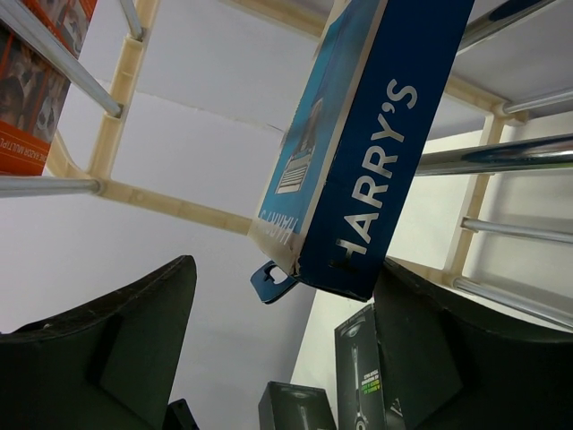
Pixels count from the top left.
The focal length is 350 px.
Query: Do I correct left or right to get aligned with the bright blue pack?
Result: right
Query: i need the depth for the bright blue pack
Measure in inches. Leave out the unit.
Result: 4.6
